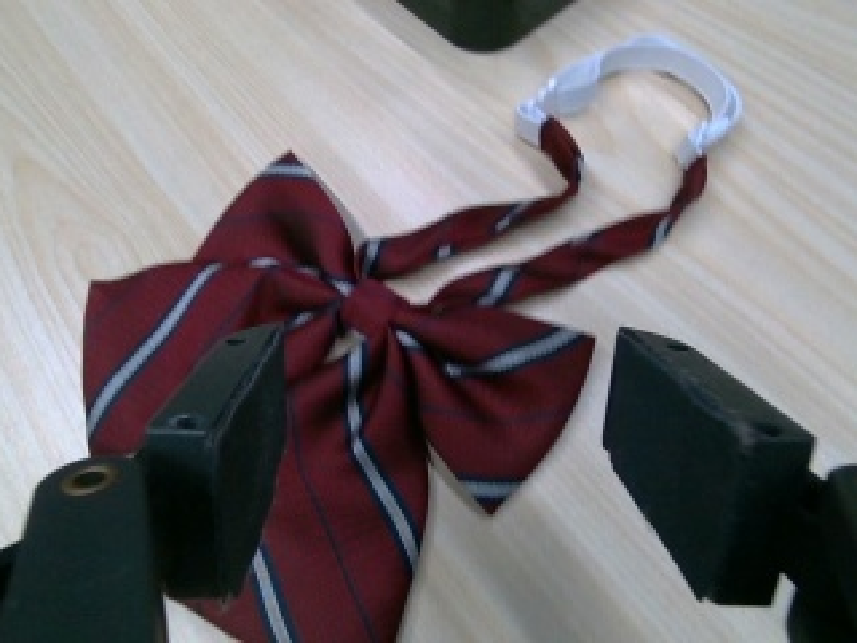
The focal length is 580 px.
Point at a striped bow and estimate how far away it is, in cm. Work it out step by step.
Location: (360, 309)
Endpoints: (232, 206), (538, 457)
Size in pixels = sqrt((538 - 232)**2 + (457 - 206)**2) = 396 px
Physical size ~ 12.6 cm
Distance from the camera = focal length * physical size / size in pixels = 580 * 12.6 / 396 = 18.5 cm
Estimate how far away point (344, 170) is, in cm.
21.0
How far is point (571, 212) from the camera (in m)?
0.197
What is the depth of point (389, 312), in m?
0.171
